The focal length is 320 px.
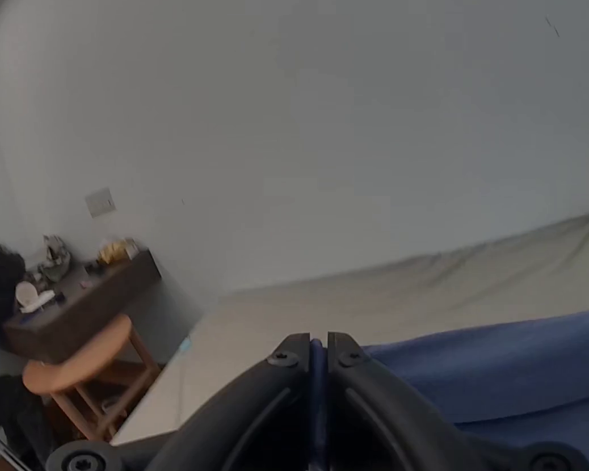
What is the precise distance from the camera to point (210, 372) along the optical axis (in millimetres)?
793

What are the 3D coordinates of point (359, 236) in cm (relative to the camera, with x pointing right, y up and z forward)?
(20.6, -0.6, 101.3)

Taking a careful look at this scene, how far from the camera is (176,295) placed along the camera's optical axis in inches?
51.35

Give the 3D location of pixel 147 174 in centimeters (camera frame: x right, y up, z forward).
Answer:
(-55.1, 21.4, 110.9)

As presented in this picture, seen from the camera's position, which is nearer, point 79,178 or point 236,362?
point 236,362

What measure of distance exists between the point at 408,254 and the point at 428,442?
100.2cm

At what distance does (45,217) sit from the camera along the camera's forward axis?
1.36 m

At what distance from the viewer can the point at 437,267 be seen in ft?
2.97

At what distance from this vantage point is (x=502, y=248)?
33.41 inches

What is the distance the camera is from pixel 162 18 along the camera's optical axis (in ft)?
2.87

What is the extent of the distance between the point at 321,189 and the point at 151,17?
2.783ft

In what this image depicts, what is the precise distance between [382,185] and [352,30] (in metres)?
0.47

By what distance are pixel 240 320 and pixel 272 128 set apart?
608mm

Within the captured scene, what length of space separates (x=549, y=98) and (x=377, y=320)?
836 millimetres

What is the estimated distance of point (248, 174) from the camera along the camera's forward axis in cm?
101.7

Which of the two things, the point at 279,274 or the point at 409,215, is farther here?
the point at 279,274

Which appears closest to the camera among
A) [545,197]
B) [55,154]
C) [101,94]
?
[545,197]

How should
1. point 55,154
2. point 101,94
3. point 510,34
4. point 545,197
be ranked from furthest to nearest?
point 55,154, point 101,94, point 545,197, point 510,34

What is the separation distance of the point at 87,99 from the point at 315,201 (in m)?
1.00

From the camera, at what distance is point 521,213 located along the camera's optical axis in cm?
85.6

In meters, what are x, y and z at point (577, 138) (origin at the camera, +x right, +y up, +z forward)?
(0.891, 0.280, 0.717)

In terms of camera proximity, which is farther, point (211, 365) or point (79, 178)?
point (79, 178)

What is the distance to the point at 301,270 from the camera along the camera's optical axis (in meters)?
1.11
